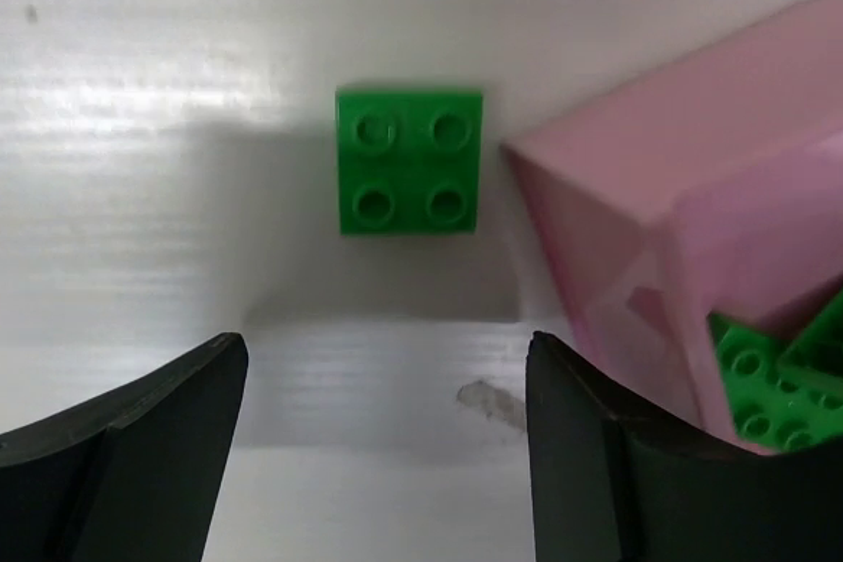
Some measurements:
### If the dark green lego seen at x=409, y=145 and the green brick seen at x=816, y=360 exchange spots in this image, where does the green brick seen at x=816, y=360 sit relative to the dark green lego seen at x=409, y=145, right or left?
left

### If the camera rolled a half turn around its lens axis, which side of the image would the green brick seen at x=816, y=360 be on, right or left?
left

